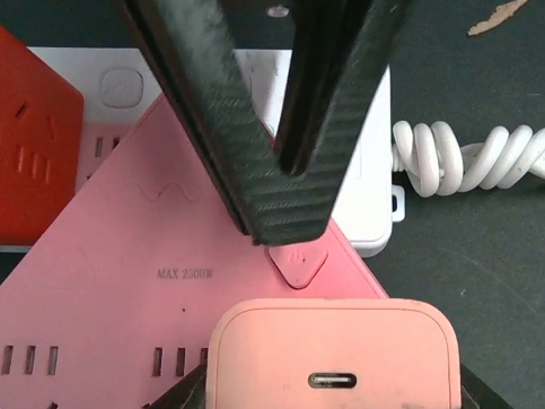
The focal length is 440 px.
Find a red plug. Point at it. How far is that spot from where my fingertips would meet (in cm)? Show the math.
Where the fingertips would meet: at (333, 385), depth ~ 9.6 cm
Red plug: at (25, 111), depth ~ 13.0 cm
Ahead = object depth - fingertip depth = 13.0 - 9.6 = 3.4 cm
Right of the fingertips ~ -9.1 cm
Down from the fingertips ~ -6.9 cm
Total distance = sqrt(ahead**2 + right**2 + down**2) = sqrt(3.4**2 + (-9.1)**2 + (-6.9)**2) = 11.9 cm
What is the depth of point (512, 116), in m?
0.200
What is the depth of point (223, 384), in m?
0.073
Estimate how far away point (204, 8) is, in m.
0.069
